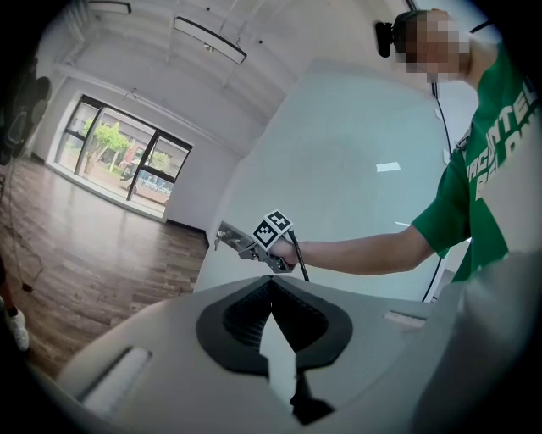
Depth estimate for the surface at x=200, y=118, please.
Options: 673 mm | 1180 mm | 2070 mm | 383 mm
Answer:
2070 mm
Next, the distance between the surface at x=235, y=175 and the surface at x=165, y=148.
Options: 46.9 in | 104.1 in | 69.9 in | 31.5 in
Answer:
69.9 in
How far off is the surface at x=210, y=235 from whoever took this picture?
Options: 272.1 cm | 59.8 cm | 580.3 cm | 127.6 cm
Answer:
272.1 cm
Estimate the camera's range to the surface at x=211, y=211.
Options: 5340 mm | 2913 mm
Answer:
2913 mm
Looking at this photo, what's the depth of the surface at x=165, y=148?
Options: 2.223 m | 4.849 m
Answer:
2.223 m
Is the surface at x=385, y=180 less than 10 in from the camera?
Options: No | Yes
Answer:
No
